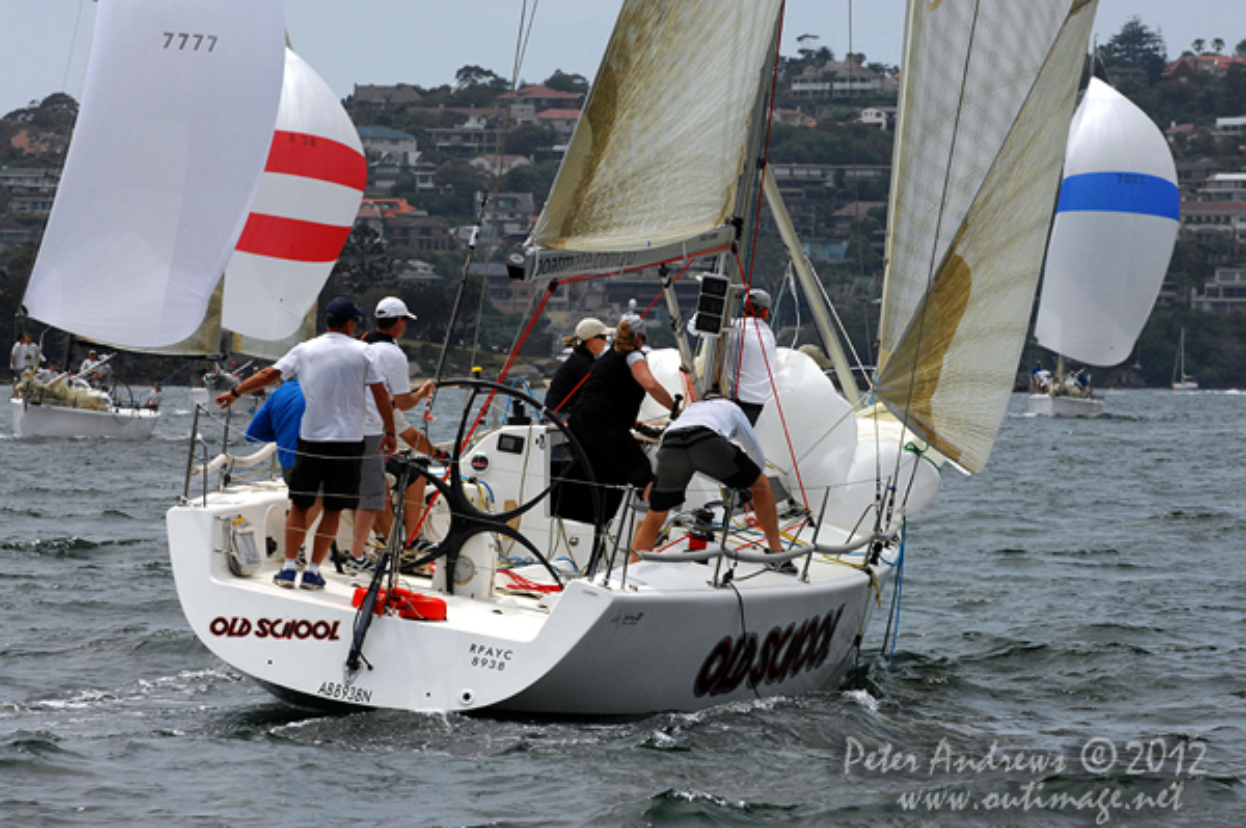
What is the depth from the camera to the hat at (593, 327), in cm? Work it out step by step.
Edge pixels: (573, 334), (614, 331)
True size parallel to the image plane ~ 26.1 cm
Apparent size = sqrt((614 - 573)**2 + (334 - 331)**2) = 41 px
Focal length ~ 10290 px
Distance = focal length * true size / apparent size = 10290 * 26.1 / 41 = 6550.5 cm
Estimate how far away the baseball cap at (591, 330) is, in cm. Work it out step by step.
Edge pixels: (573, 334), (614, 331)
True size parallel to the image plane ~ 26.1 cm
Apparent size = sqrt((614 - 573)**2 + (334 - 331)**2) = 41 px
Distance = focal length * true size / apparent size = 10290 * 26.1 / 41 = 6550.5 cm
